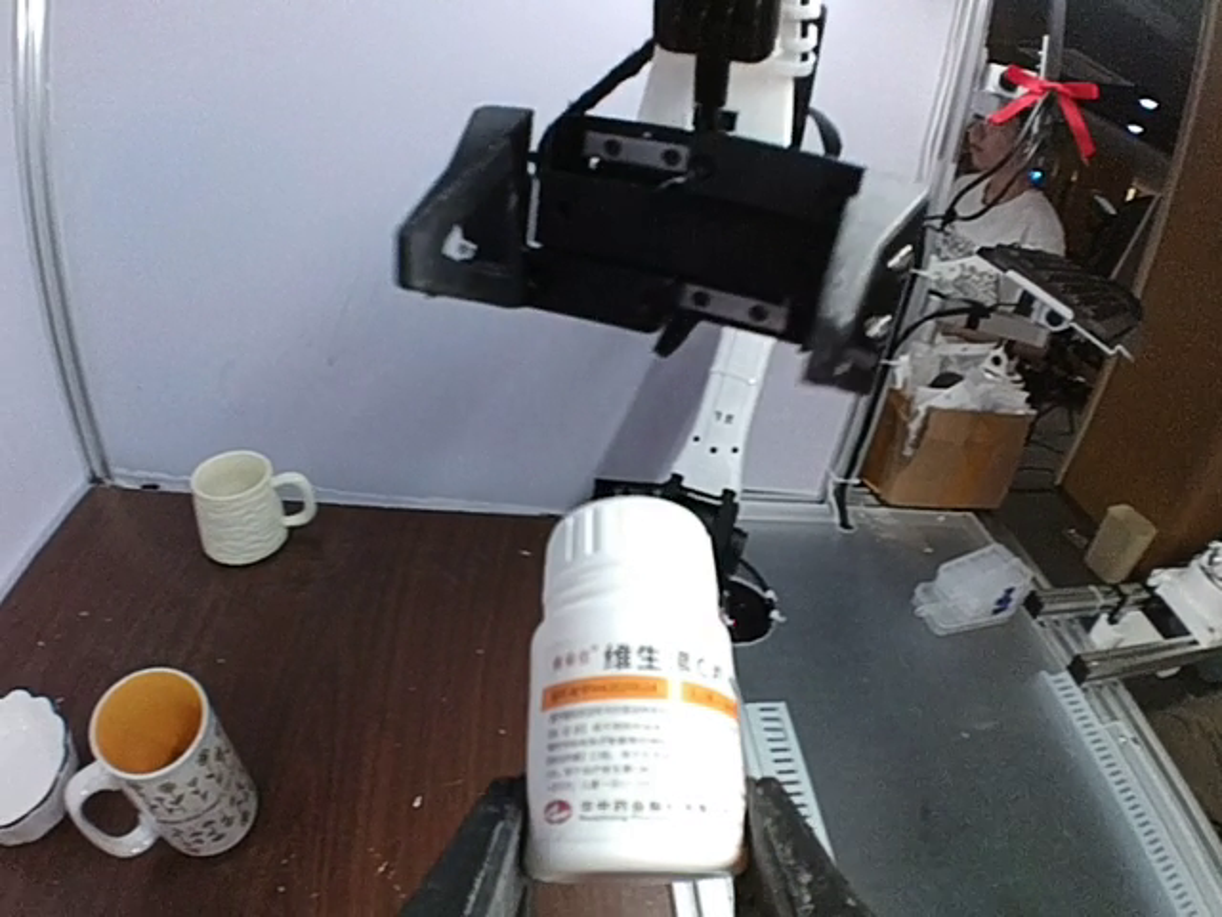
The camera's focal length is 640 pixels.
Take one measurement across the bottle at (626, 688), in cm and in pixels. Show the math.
Real span ≈ 3.1 cm
Endpoints: (529, 688), (737, 688)
Span in the image = 737 − 529 = 208 px
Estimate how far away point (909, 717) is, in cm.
54.4
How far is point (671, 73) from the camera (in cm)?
18.9
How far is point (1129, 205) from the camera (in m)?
2.262
